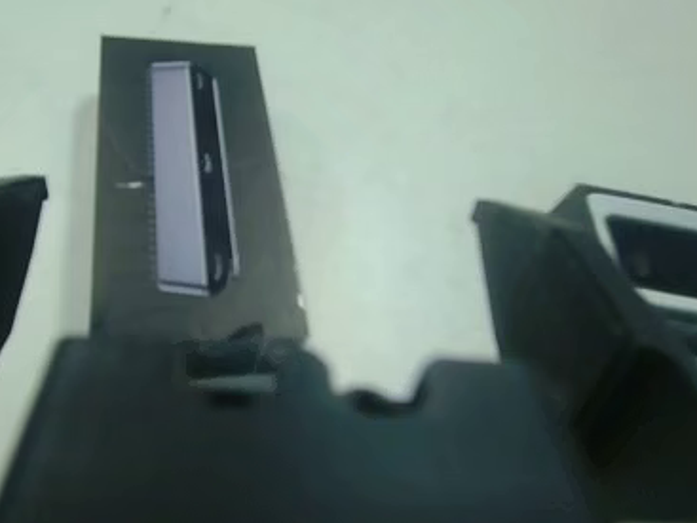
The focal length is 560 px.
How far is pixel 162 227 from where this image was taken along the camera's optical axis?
141 mm

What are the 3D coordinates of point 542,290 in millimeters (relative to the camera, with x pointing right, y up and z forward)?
(31, -4, 96)

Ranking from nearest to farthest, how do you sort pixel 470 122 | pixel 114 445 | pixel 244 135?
pixel 114 445 < pixel 244 135 < pixel 470 122

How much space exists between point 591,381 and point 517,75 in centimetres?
21.4

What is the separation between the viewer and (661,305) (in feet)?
0.611

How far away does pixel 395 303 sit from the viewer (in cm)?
18.2

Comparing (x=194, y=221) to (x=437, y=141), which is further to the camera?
(x=437, y=141)

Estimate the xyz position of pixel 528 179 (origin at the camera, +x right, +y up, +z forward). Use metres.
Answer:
(0.069, 0.032, 0.231)

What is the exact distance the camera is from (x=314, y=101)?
21.9cm

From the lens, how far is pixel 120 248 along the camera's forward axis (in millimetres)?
135

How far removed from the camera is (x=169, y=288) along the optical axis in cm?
13.4

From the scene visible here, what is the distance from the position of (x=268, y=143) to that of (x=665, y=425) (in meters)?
0.123

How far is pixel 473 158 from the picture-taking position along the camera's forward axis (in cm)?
22.8

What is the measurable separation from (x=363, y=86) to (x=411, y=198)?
5.8 centimetres

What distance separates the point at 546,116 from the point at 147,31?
17.2 centimetres

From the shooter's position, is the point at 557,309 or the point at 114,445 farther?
the point at 557,309

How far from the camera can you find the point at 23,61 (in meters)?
0.186

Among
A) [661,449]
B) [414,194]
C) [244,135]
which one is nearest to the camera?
[661,449]

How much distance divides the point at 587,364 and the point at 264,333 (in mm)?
74

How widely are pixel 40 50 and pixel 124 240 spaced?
4.23 inches

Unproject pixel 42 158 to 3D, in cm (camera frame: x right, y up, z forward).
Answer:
(-9.9, 3.3, 16.8)

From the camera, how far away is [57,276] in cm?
15.0

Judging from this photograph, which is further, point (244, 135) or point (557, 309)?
point (244, 135)
